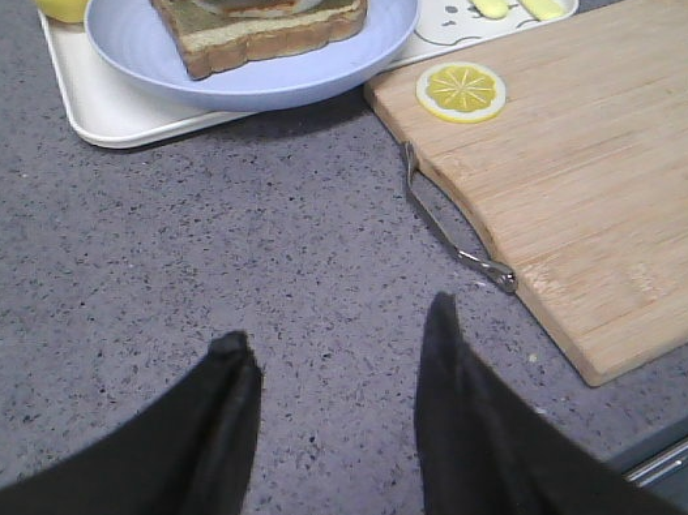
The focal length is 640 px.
How much distance separates the camera from the point at <255, 312>? -> Somewhere near 327 millimeters.
Is the point at <440, 410> located more distant from the camera compared to the point at <402, 292>? (Y/N) -> N.
I'd like the distance from the camera to the point at <470, 296>. -> The point at <470, 296> sits about 331 millimeters away.
Please compute the straight-line distance between the point at <440, 410> and the point at <402, 292>. -> Straight line: 223 millimeters.
How far does the point at <452, 54> sit from the point at <470, 296>? -> It's about 189 millimeters.
